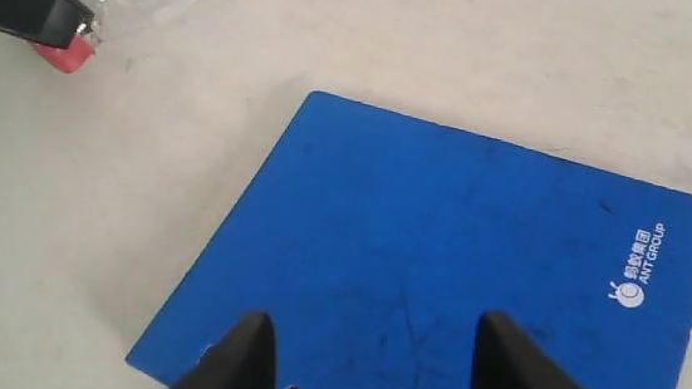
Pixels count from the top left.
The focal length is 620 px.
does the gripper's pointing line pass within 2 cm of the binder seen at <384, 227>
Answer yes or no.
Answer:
No
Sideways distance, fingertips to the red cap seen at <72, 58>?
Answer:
Left 17.7 cm
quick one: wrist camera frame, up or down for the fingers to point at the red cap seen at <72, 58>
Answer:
Up
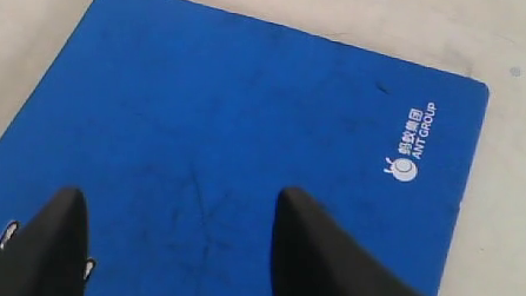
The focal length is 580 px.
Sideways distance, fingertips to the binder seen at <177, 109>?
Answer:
Left 0.1 cm
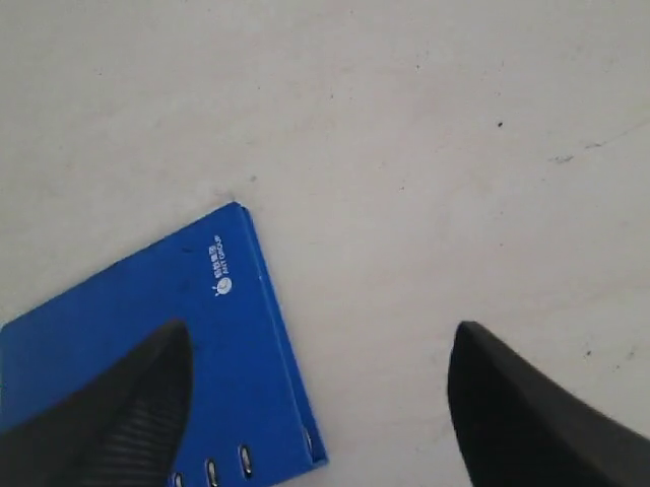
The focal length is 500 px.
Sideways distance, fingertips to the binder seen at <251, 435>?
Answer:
Left 3.3 cm
